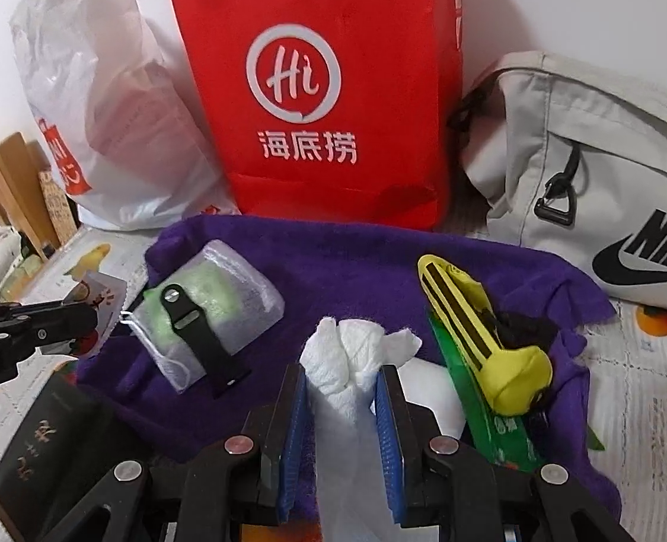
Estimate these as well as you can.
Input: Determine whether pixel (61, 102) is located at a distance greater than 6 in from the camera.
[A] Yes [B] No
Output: A
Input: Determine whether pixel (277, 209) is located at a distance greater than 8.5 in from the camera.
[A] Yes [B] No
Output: A
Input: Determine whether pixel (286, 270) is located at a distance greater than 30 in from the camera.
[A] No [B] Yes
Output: A
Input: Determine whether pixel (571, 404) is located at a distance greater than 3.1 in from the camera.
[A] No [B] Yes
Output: B
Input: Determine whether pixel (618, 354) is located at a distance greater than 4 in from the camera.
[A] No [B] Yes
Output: B
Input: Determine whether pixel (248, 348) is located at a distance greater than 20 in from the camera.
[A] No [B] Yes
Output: A
